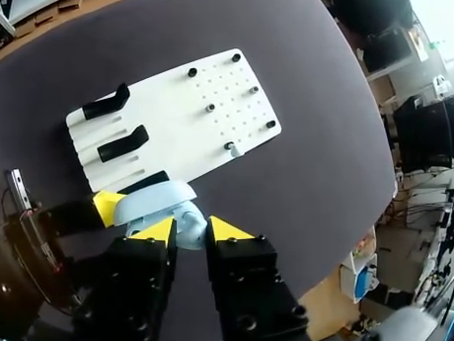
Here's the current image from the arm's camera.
Is the perforated board @ (189, 135) small enough across to fit a 3.3 in opening?
A: Yes
B: No
B
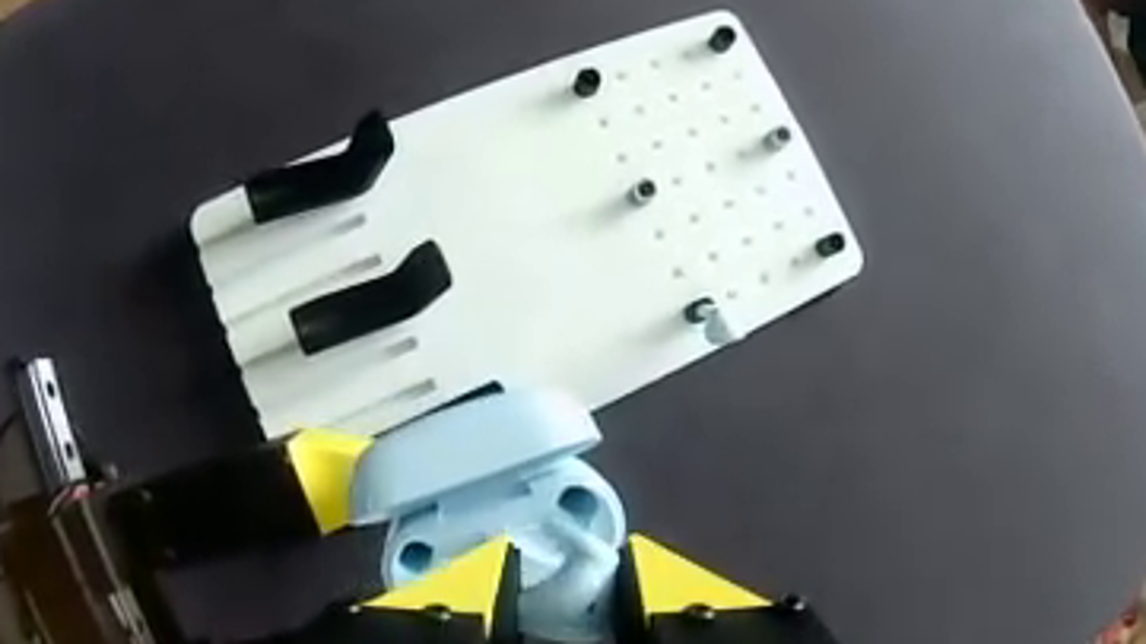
Is the white pegboard @ (576, 280) small enough across to fit a 4.1 in opening?
A: Yes
B: No
B
